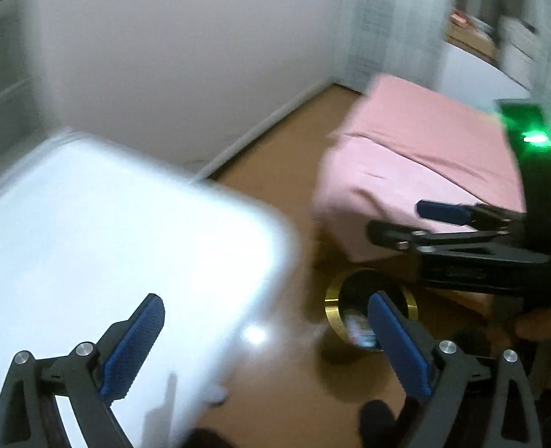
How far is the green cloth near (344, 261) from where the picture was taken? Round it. I'd need a view that shows the green cloth, and this one doesn't.
What is the depth value of the white table near (95, 253)? Round it. Roughly 18 centimetres.
Can you tell how far the spot at (446, 80) is from the camera? Round it. It's about 198 centimetres away.
At which pixel can you see a pink cover, and how far away, in centimeters? (422, 170), 77 centimetres
